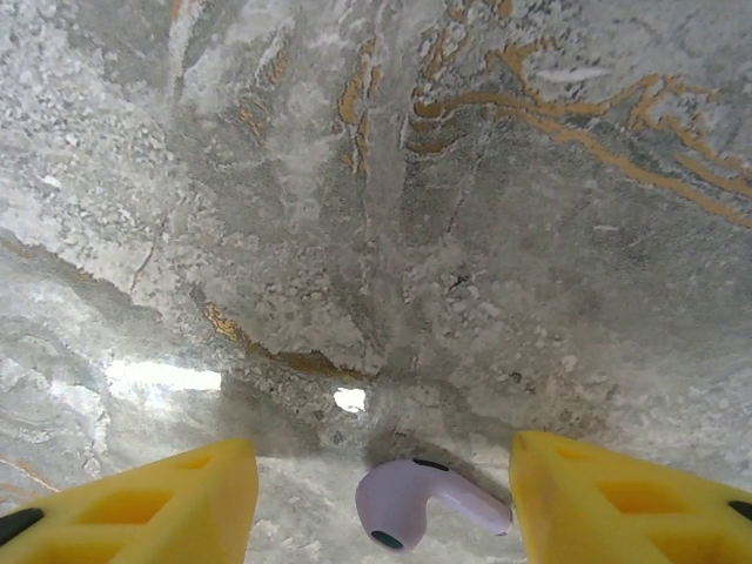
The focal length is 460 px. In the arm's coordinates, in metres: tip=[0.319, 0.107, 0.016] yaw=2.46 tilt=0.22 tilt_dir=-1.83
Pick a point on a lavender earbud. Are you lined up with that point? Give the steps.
Lavender earbud: pixel (417, 507)
Spot straight below the gripper: (384, 447)
Gap right in the picture ≈ 0.008 m
Gap up in the picture ≈ -0.009 m
Picture right, in the arm's axes = (cos(yaw), sin(yaw)) = (cos(2.46), sin(2.46)) = (-0.777, 0.630)
Picture up, in the arm's axes = (-sin(yaw), cos(yaw)) = (-0.630, -0.777)
Move = gap right * picture right + gap up * picture up = 0.008 * (-0.777, 0.630) + (-0.009) * (-0.630, -0.777) = (-0.001, 0.012) m
Target = tip + move = (0.319, 0.107) + (-0.001, 0.012) = (0.318, 0.119) m
Length of the move = sqrt((-0.001)^2 + 0.012^2) = 0.012 m
Lined up (within 0.02 m)? 0.012 < 0.02, so yes
